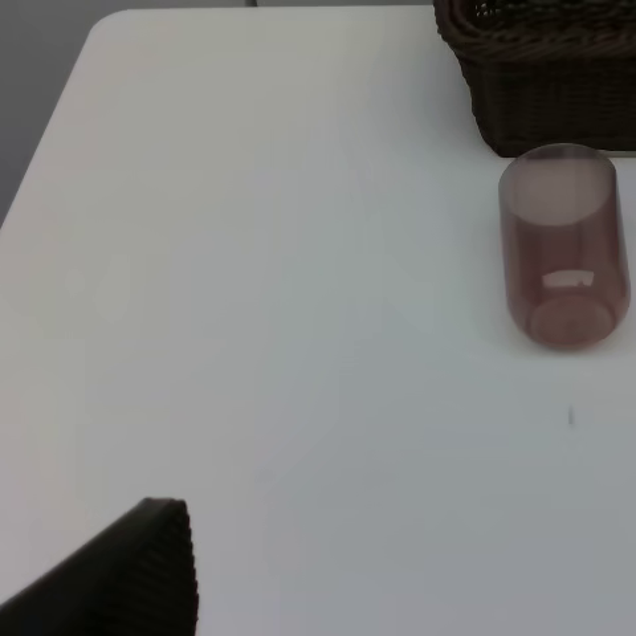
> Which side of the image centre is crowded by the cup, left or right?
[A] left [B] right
[B]
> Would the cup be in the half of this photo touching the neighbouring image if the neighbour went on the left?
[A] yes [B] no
[B]
